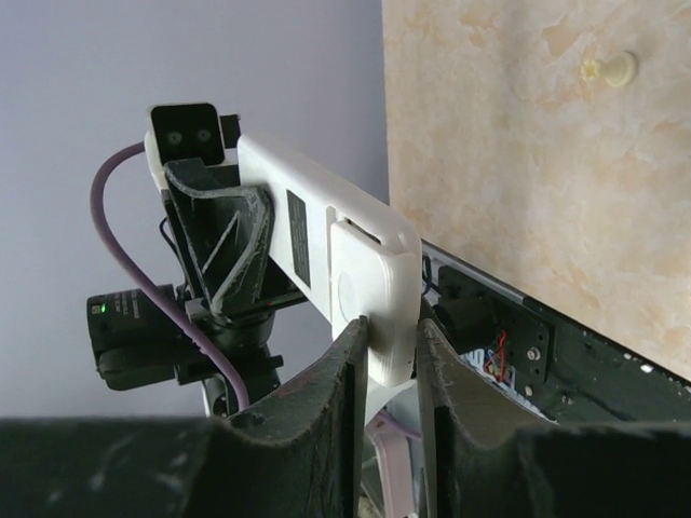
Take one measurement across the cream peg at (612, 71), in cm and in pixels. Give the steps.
Real size ≈ 4.0 cm
Edge pixels: (584, 78), (637, 65)
Size in pixels = √((637 − 584)² + (78 − 65)²) = 55 px
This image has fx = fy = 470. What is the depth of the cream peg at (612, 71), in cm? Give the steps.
Depth = focal length × real size / size in pixels = 470 × 4.0 / 55 = 34.2 cm
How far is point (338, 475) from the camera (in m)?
0.083
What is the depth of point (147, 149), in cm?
29.8
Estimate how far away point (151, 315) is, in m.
0.305
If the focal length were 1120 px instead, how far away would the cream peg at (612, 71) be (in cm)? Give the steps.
Depth = focal length × real size / size in pixels = 1120 × 4.0 / 55 = 81.5 cm
